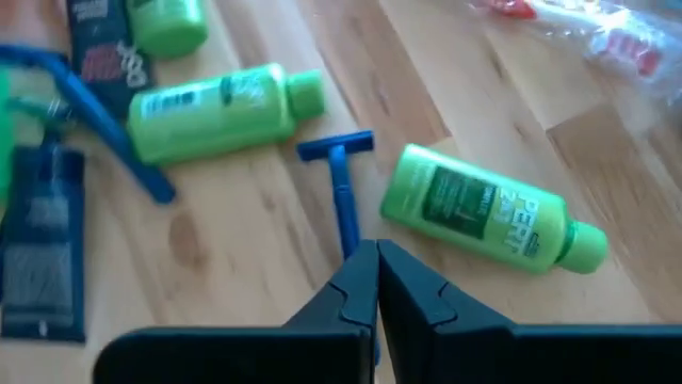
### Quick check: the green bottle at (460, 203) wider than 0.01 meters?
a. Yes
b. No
a. Yes

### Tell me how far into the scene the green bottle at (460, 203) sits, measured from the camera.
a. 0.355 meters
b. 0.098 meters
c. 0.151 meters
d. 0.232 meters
c. 0.151 meters

